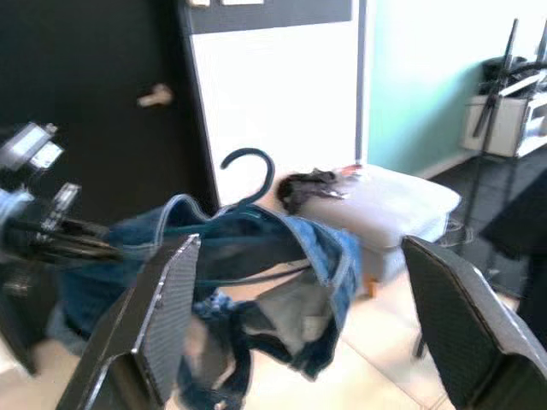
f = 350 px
Prompt: Is the spot at pixel (138, 299) less than 1.3 in away from where the picture was taken? Reply YES or NO.
Response: NO

Prompt: Distance between the spot at pixel (138, 299) and the spot at pixel (32, 225) please
Report lengths in inches.
Response: ~10.3 in

Prompt: Is it the spot at pixel (32, 225) or the spot at pixel (453, 321) that's farther from the camera?
Response: The spot at pixel (32, 225)

Prompt: The spot at pixel (175, 289) and the spot at pixel (20, 215): which of them is farther from the lens?
Response: The spot at pixel (20, 215)

Prompt: What's the camera's distance to the spot at pixel (99, 372) in inches?
Response: ~2.4 in

Prompt: What's the camera's distance to the spot at pixel (466, 366) in inches?
Response: ~2.9 in

Prompt: Taking depth into account, what's the distance between the spot at pixel (466, 366) and the spot at pixel (20, 215) in inches?
Response: ~12.4 in

